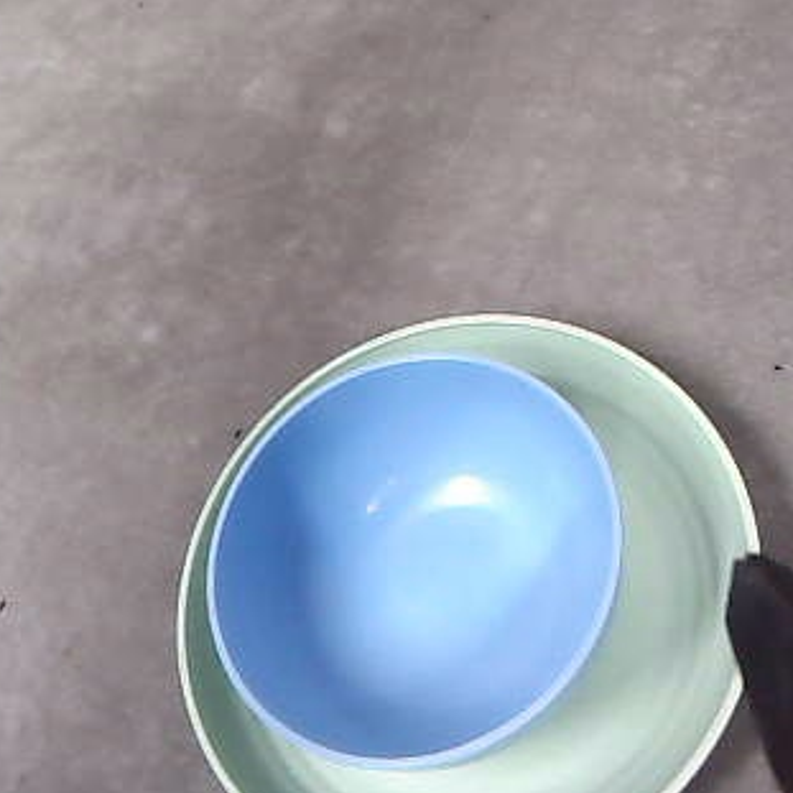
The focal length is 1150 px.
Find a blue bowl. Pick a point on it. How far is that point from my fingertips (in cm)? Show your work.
Where the fingertips would meet: pixel (315, 593), depth ~ 12.3 cm
Blue bowl: pixel (414, 574), depth ~ 41.3 cm
Forward = object depth - fingertip depth = 41.3 - 12.3 = 29.0 cm
Right of the fingertips ~ 3.8 cm
Down from the fingertips ~ 6.3 cm
Straight-line distance = sqrt(forward**2 + right**2 + down**2) = sqrt(29.0**2 + 3.8**2 + 6.3**2) = 29.9 cm
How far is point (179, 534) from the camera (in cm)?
47.2
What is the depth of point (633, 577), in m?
0.389
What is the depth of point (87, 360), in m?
0.549
